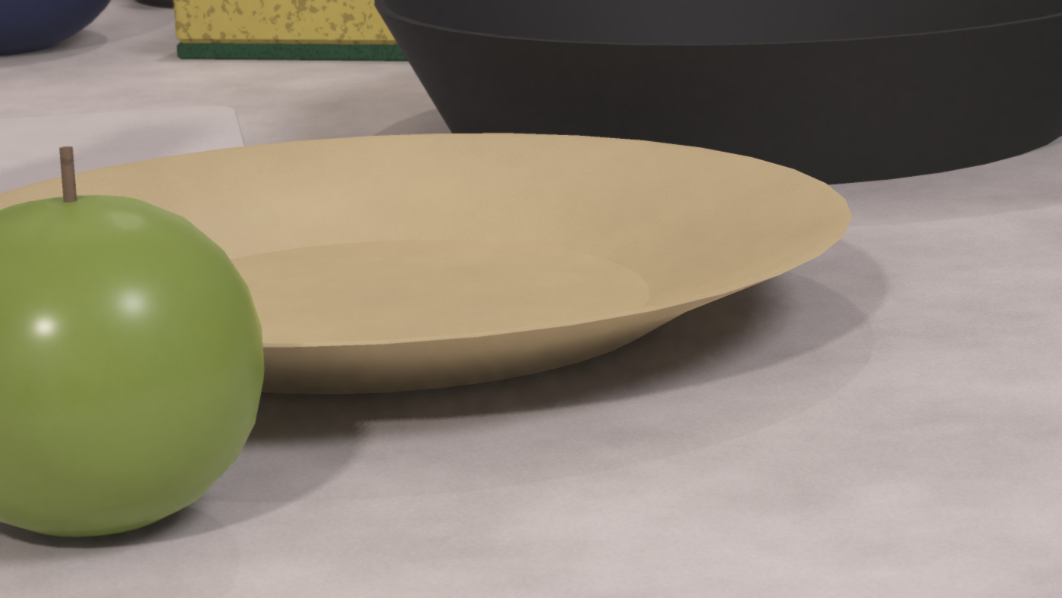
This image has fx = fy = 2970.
> Give the 3D distance separating the sponge at (283, 30) and the spot at pixel (588, 31).
13.4 cm
> What's the length of the vector from the plate at (475, 246) to the spot at pixel (740, 152)?
10.7 cm
> please estimate depth for the sponge at (283, 30)
109.3 cm
> What distance is the plate at (475, 246) from the camera at?
76.3 cm
> How far into the scene is the spot at pixel (806, 361), counting from the camera?
66.2 cm
